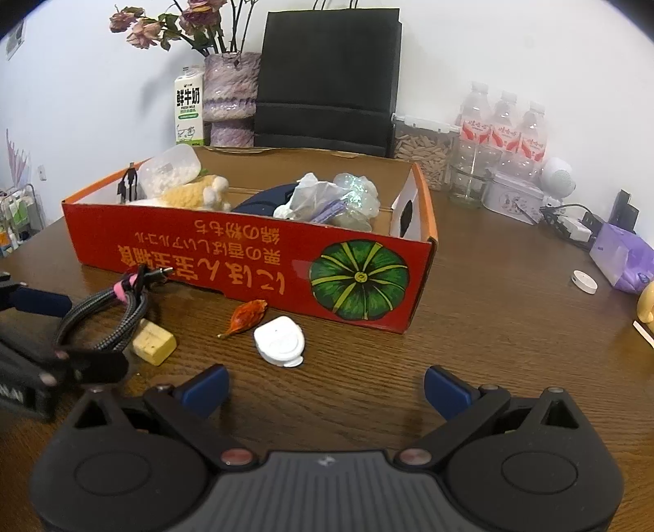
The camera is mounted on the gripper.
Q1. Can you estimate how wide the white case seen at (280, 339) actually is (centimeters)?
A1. 3 cm

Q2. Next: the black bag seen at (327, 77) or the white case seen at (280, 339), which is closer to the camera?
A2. the white case

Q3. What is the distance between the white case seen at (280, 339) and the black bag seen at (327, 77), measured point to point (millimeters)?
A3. 483 mm

